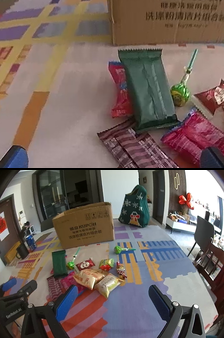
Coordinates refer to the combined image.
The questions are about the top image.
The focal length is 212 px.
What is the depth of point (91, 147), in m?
0.205
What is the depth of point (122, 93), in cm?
23.3
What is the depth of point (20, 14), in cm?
46.9
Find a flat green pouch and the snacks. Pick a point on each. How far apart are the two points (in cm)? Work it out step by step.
Flat green pouch: pixel (149, 91), depth ~ 21.7 cm
Snacks: pixel (191, 117), depth ~ 21.1 cm
Difference across the image ~ 5.3 cm
Depth difference = 21.7 - 21.1 = 0.6 cm
Distance = sqrt(difference across the image**2 + depth difference**2) = sqrt(5.3**2 + 0.6**2) = 5.3 cm
